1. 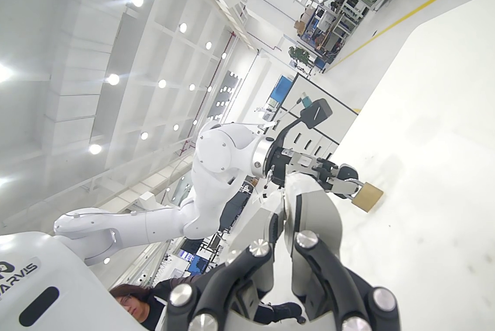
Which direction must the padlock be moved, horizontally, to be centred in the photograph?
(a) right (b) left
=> b
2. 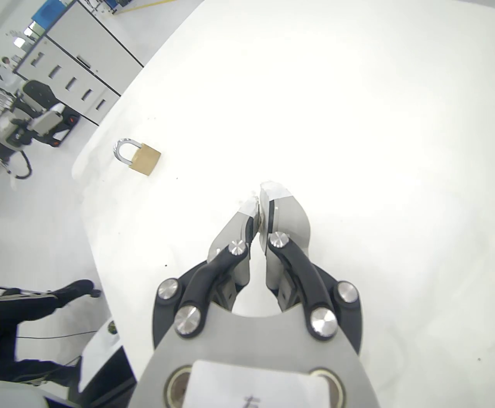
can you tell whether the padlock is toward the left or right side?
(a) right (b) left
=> b
